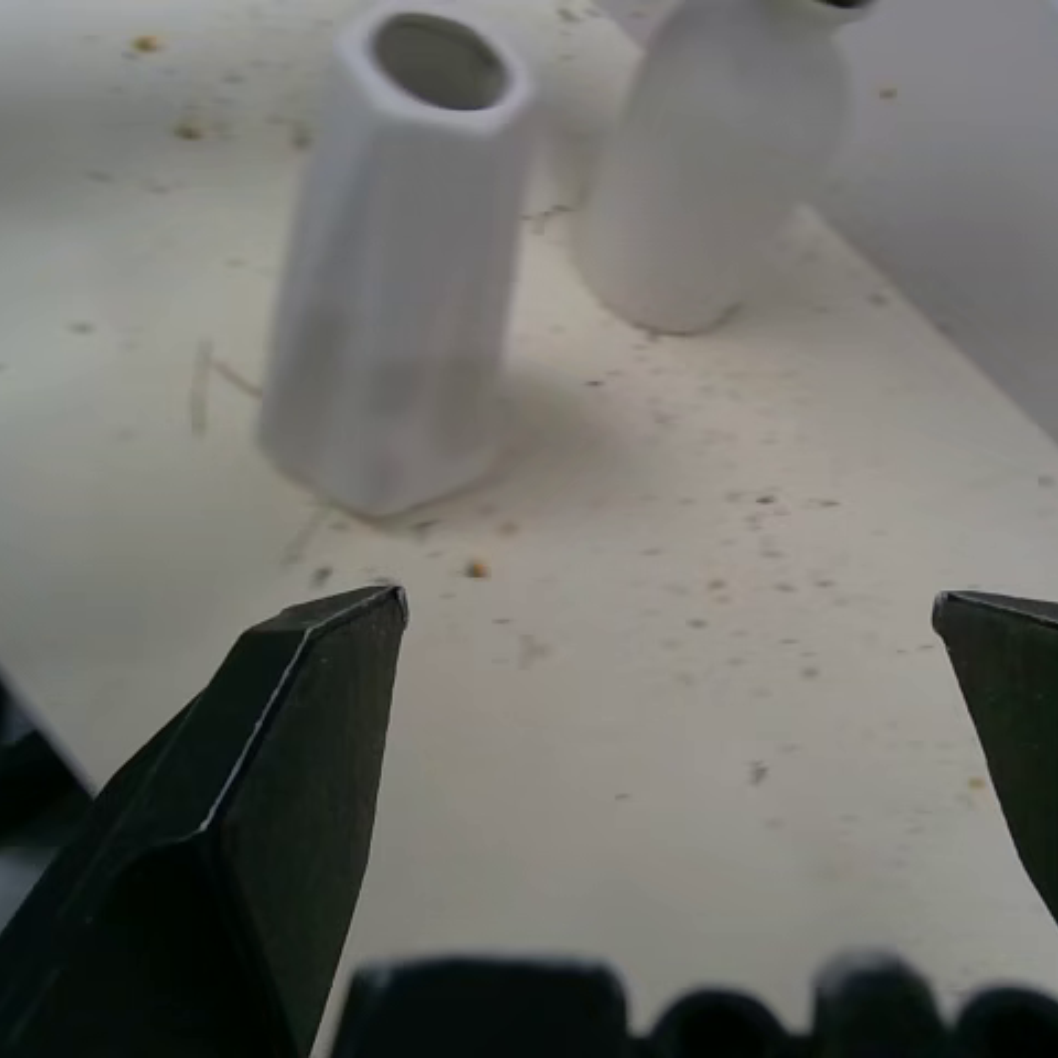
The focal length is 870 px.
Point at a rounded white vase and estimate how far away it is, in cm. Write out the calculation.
Position in the image: (397, 281)
Edge pixels: (289, 244), (512, 272)
Size in pixels = √((512 − 289)² + (272 − 244)²) = 225 px
Physical size ≈ 5.4 cm
Distance = focal length × physical size / size in pixels = 870 × 5.4 / 225 = 20.9 cm
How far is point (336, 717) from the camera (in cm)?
8.0
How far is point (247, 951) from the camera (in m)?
0.062
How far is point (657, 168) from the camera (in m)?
0.306
